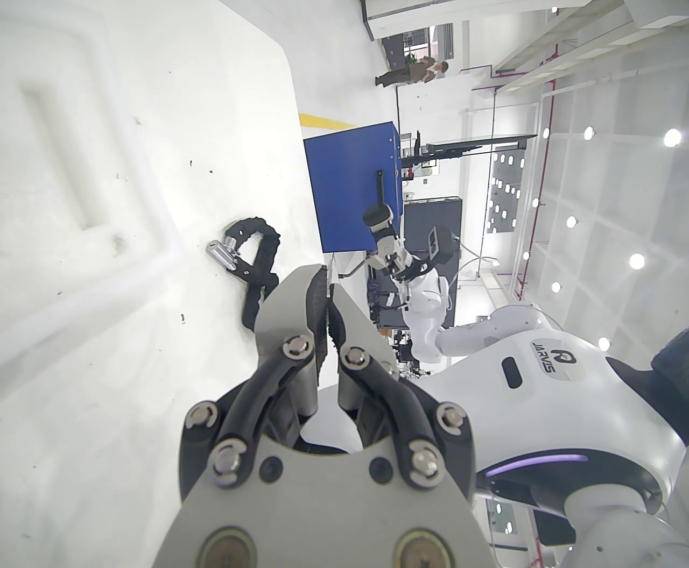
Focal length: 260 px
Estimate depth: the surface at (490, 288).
614.9cm
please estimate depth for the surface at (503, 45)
485.9cm
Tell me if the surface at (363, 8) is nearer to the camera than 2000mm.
no
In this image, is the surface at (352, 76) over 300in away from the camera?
no
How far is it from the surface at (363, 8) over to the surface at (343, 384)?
602.8cm
